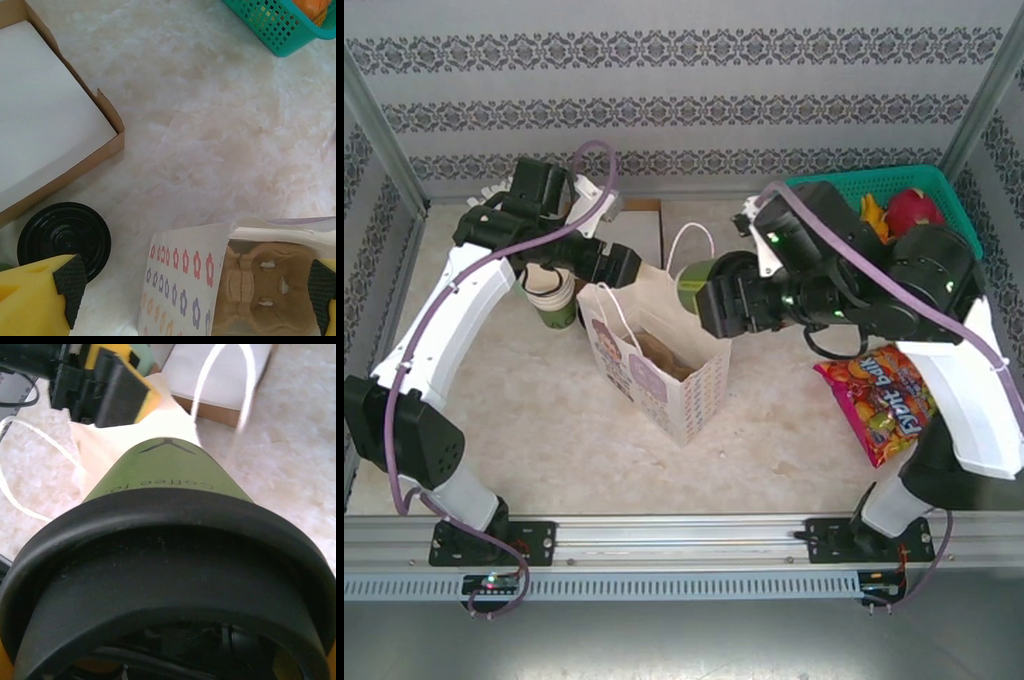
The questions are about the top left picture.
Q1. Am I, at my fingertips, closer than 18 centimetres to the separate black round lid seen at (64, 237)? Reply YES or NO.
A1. NO

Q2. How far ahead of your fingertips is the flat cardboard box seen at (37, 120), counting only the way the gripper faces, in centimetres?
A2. The flat cardboard box seen at (37, 120): 24.1 centimetres.

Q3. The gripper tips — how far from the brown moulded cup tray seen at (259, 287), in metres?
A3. Around 0.285 metres to the brown moulded cup tray seen at (259, 287).

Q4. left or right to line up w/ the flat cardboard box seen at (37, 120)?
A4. Hmm, left.

